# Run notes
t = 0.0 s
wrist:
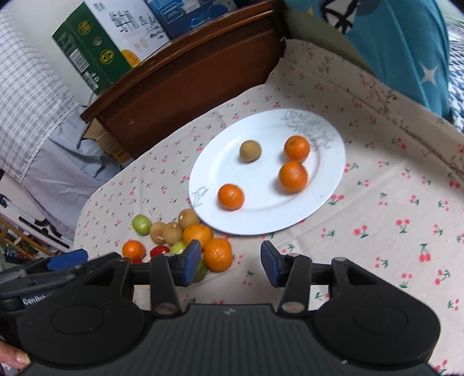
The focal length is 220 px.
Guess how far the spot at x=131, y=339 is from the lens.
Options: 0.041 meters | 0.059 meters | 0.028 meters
0.041 meters
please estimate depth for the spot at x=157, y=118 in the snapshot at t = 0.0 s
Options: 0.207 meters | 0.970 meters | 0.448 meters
0.448 meters
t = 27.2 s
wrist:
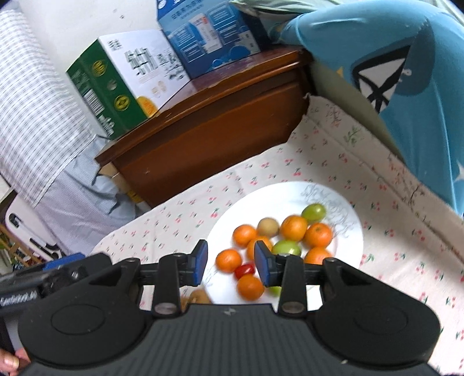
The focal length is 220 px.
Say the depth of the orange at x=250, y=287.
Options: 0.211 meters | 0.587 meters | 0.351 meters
0.211 meters
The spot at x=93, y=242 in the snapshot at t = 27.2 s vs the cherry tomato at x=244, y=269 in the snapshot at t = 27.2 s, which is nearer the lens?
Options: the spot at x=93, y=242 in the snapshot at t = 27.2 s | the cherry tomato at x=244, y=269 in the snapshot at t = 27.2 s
the cherry tomato at x=244, y=269 in the snapshot at t = 27.2 s
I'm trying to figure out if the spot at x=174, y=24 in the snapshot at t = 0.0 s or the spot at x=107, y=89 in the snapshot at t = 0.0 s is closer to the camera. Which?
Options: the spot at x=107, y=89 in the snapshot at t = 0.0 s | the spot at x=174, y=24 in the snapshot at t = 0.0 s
the spot at x=107, y=89 in the snapshot at t = 0.0 s
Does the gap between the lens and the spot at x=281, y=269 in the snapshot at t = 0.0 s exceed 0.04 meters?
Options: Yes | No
Yes
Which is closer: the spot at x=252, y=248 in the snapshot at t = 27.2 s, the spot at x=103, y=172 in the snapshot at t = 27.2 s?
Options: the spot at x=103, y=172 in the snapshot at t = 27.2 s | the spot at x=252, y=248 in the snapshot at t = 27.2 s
the spot at x=252, y=248 in the snapshot at t = 27.2 s
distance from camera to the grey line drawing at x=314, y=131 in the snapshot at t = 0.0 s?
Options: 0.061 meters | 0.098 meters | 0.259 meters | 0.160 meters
0.259 meters
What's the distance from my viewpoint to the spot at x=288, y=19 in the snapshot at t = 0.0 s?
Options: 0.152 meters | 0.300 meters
0.300 meters
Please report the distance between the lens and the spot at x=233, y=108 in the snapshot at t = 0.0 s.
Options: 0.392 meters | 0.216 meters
0.392 meters
